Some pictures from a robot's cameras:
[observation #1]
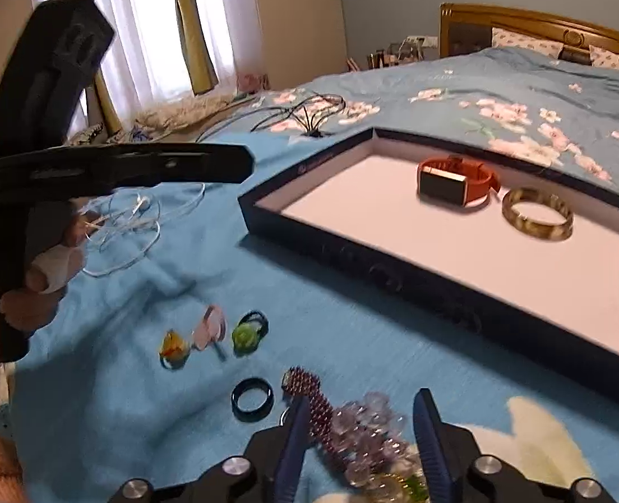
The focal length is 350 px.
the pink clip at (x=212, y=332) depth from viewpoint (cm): 20.4
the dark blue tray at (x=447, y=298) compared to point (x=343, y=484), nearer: point (x=343, y=484)
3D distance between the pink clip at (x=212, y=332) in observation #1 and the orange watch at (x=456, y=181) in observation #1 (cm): 21.0
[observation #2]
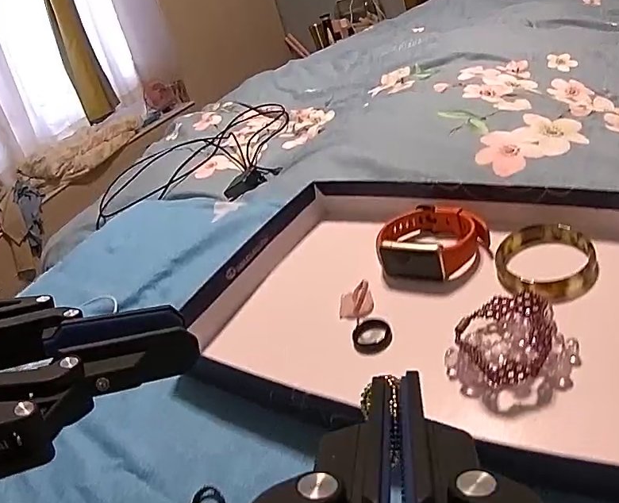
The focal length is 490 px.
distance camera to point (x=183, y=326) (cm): 19.8
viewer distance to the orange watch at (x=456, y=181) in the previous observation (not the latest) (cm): 25.2
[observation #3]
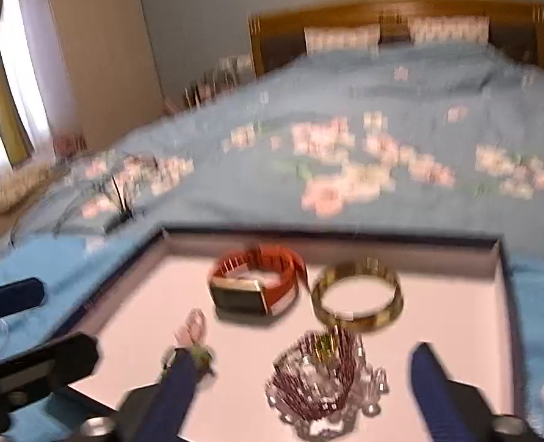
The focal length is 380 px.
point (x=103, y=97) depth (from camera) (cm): 242.6
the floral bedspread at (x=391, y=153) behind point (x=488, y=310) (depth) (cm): 48.1
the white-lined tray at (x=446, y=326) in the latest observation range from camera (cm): 21.3
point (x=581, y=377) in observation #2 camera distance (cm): 19.8
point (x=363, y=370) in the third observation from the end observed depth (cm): 16.2
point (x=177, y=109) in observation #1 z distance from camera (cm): 208.9
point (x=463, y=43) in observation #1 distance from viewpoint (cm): 182.3
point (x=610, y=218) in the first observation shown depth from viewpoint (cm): 21.0
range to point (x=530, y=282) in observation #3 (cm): 22.1
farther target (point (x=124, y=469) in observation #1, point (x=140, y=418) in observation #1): point (x=140, y=418) in observation #1
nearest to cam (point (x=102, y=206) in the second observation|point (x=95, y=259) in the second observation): point (x=95, y=259) in the second observation
